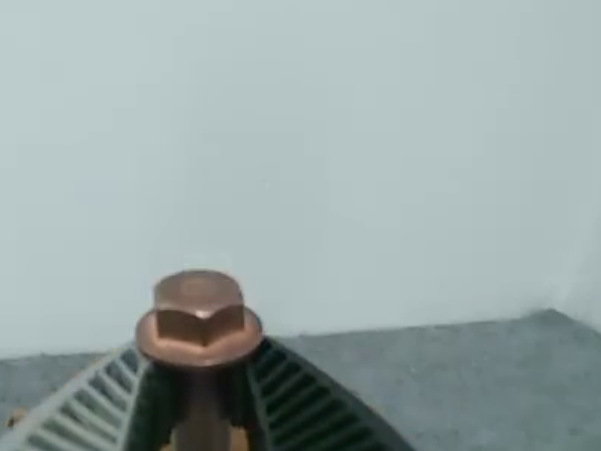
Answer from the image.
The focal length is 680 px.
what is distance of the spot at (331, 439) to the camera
0.093 m
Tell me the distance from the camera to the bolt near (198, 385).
0.115 m
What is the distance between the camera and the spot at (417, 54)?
0.694 m
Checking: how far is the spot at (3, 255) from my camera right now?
0.590 m
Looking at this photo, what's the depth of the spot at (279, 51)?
0.620 m
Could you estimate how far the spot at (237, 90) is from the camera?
0.618 m
